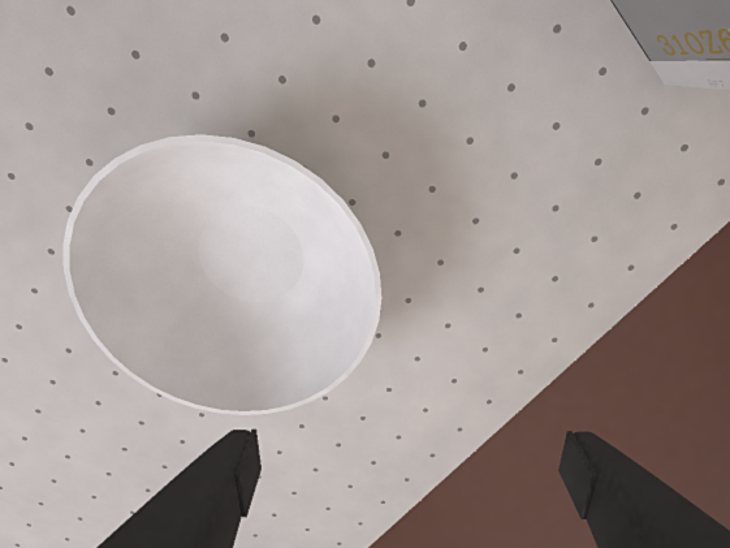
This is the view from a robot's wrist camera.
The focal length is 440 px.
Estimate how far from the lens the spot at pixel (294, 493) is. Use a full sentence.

The spot at pixel (294, 493) is at a depth of 14.7 inches.

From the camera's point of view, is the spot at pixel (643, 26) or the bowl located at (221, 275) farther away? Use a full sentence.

Comparing the spot at pixel (643, 26) and the bowl located at (221, 275), the more distant object is the bowl located at (221, 275).

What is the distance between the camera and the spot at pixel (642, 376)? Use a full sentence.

The camera sees the spot at pixel (642, 376) at a depth of 45.2 inches.

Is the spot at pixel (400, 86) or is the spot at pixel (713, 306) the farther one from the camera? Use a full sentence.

Of the spot at pixel (400, 86) and the spot at pixel (713, 306), the more distant from the viewpoint is the spot at pixel (713, 306).

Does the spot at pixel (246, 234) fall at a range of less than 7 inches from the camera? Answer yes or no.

no

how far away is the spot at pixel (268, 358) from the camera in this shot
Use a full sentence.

Looking through the camera, the spot at pixel (268, 358) is about 11.1 inches away.

